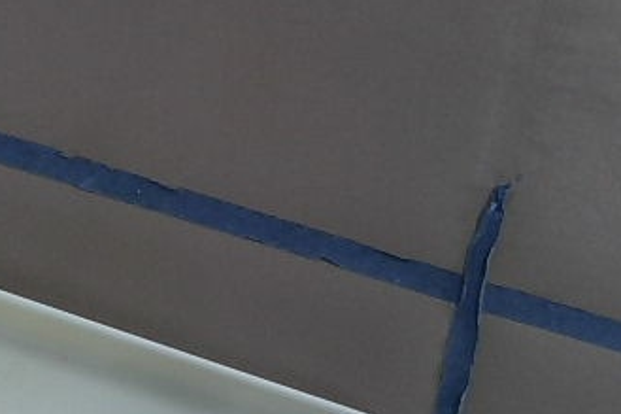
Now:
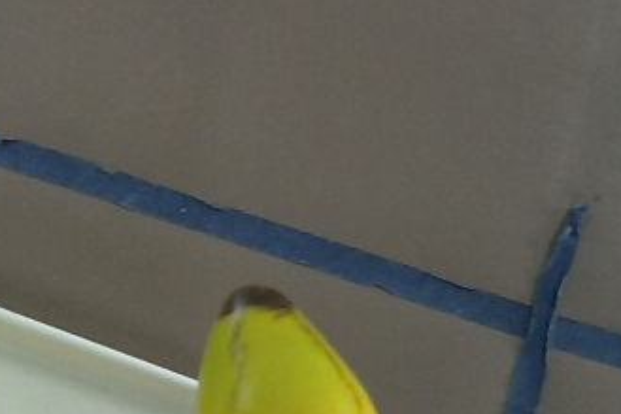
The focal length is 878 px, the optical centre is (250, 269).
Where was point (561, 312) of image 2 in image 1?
[490, 280]
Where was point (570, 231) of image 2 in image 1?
[496, 207]
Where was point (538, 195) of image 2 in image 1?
[465, 175]
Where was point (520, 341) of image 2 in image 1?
[454, 306]
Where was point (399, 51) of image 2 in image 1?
[334, 48]
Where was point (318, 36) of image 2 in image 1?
[259, 34]
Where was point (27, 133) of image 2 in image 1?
out of view
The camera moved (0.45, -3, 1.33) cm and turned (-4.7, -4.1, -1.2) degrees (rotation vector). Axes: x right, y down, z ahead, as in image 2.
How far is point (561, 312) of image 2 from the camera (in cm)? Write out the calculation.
Match in image 1: (490, 280)
Lens distortion: small
Without the rotation = (490, 280) rotated by (4.7, 4.1, 1.2) degrees = (560, 213)
Disparity in y = 213 - 312 = -99 px
Pixels from centre = 213 - 269 = -56 px
Depth = (focal length · move down - pixels from centre · move ahead) / disparity = (878 · (-3) - (-56) · 1.33) / (-99) = (-2634 - (-74.48)) / (-99) = -2559.52 / (-99) = 25.9 cm
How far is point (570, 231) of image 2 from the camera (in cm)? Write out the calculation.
Match in image 1: (496, 207)
Lens distortion: small
Without the rotation = (496, 207) rotated by (4.7, 4.1, 1.2) degrees = (570, 138)
Disparity in y = 138 - 231 = -93 px
Pixels from centre = 138 - 269 = -131 px
Depth = (focal length · move down - pixels from centre · move ahead) / disparity = (878 · (-3) - (-131) · 1.33) / (-93) = (-2634 - (-174.23)) / (-93) = -2459.77 / (-93) = 26.4 cm
